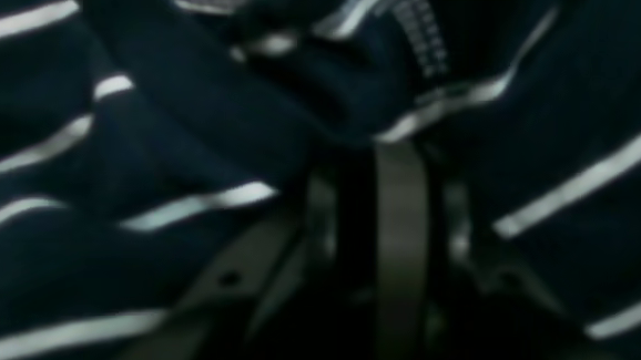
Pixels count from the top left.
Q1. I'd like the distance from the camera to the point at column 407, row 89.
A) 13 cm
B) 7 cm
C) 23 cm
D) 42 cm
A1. A) 13 cm

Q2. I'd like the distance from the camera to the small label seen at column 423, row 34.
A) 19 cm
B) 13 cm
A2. B) 13 cm

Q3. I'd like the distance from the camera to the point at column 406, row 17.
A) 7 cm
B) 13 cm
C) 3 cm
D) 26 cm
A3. B) 13 cm

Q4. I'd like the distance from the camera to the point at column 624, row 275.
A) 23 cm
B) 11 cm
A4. B) 11 cm

